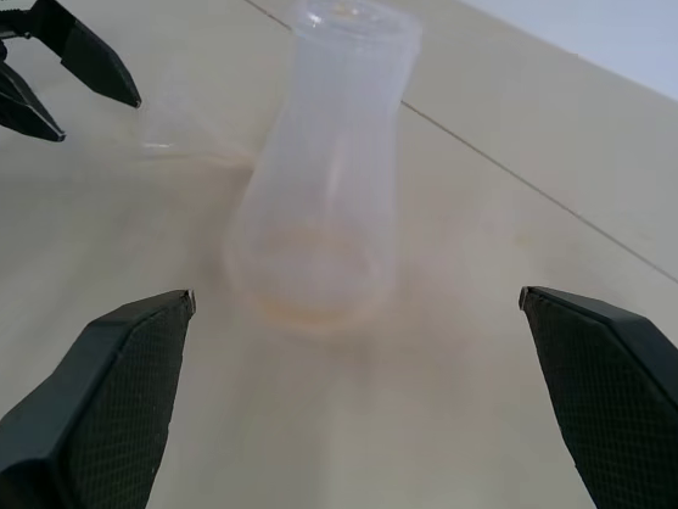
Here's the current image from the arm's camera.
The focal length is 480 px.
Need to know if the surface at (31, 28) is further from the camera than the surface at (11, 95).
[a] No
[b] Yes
b
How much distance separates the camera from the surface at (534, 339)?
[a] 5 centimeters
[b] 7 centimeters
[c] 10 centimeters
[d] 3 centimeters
c
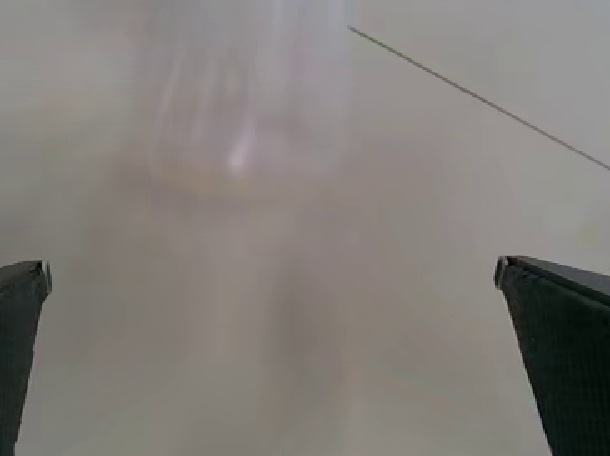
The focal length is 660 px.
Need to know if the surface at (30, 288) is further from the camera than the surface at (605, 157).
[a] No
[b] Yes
a
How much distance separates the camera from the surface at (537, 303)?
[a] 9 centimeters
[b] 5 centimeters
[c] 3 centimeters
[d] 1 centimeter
a
